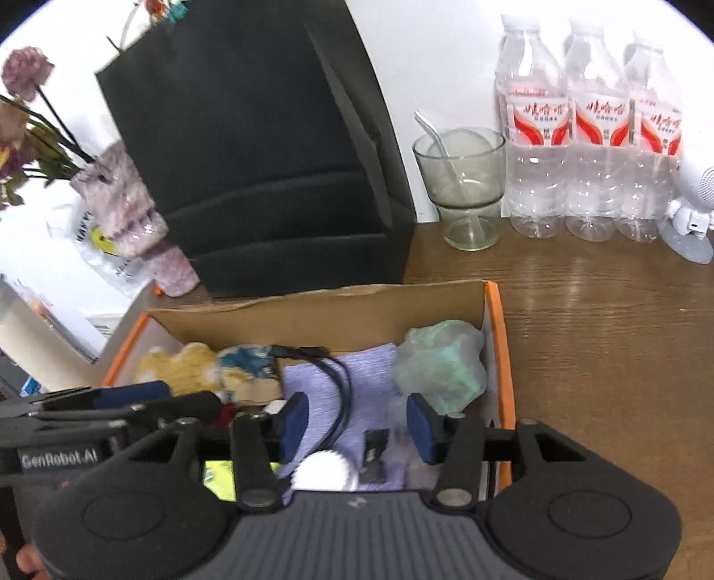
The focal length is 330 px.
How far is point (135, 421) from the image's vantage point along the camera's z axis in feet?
0.36

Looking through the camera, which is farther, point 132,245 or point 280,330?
point 132,245

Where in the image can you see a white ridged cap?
[323, 475]

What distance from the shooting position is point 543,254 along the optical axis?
11.18 inches

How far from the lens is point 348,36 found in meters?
0.19

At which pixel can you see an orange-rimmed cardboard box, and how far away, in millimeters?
(493, 338), 169 millimeters

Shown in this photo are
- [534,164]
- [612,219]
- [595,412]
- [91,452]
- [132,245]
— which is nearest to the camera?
[91,452]

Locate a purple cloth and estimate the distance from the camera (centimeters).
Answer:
(371, 393), 22.8 centimeters

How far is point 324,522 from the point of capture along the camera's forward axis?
4.9cm

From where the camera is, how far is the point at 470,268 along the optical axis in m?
0.30

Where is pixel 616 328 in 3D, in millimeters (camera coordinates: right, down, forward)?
(208, 6, 210)

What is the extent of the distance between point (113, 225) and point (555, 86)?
49.5 centimetres

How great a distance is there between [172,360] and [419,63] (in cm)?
35.1

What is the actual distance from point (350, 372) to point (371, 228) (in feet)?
0.39

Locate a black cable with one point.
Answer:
(334, 379)

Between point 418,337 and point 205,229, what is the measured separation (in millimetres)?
258

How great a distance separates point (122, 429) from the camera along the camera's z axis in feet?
0.33

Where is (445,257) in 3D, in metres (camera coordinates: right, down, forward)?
(0.086, -0.064, 0.321)

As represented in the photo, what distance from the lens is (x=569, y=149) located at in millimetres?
218

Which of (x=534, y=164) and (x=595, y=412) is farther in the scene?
(x=534, y=164)

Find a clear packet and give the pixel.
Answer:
(392, 415)

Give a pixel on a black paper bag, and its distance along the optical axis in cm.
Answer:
(268, 155), 23.7 cm

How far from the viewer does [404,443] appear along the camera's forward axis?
19.8 centimetres
